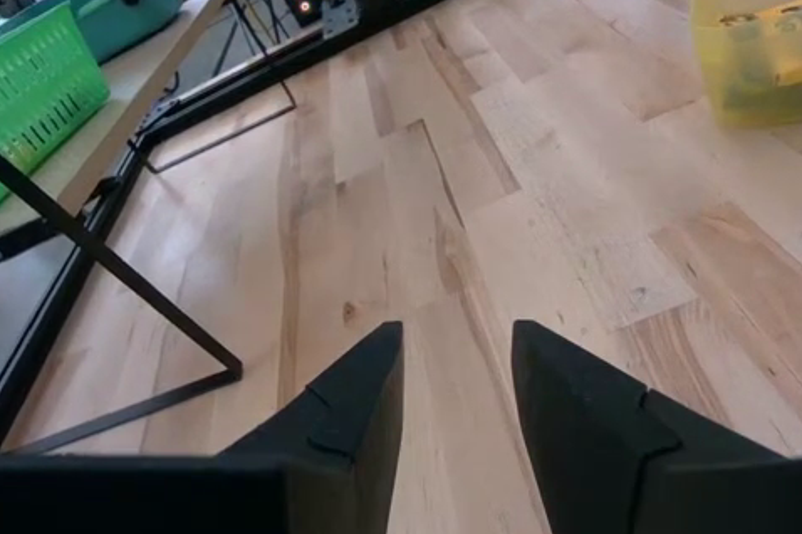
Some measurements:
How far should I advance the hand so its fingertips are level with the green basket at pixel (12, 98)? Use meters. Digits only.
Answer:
0.195
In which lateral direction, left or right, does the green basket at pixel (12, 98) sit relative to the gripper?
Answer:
left
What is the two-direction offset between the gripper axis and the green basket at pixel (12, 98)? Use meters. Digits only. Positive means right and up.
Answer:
-0.220, 0.032
